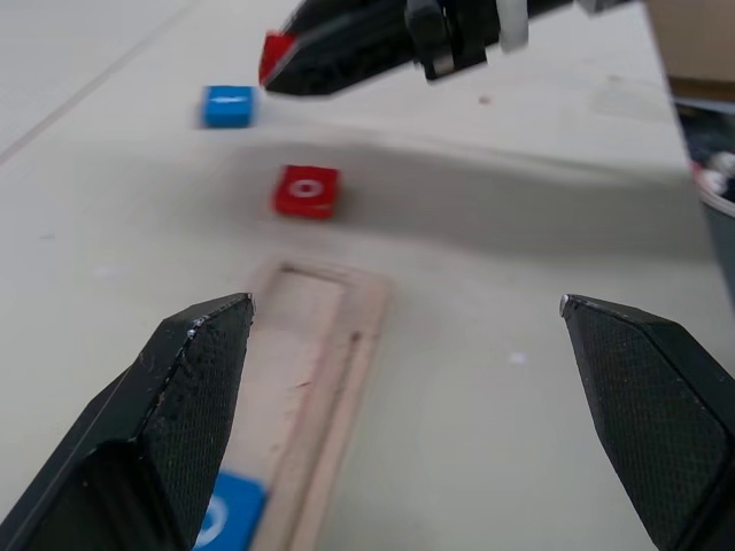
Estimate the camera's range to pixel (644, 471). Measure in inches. 2.9 in
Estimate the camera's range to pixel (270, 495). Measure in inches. 5.6 in
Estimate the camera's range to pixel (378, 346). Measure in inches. 7.1 in
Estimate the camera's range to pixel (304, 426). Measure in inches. 6.2 in
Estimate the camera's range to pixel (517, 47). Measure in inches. 7.1 in
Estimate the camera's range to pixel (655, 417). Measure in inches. 2.8 in
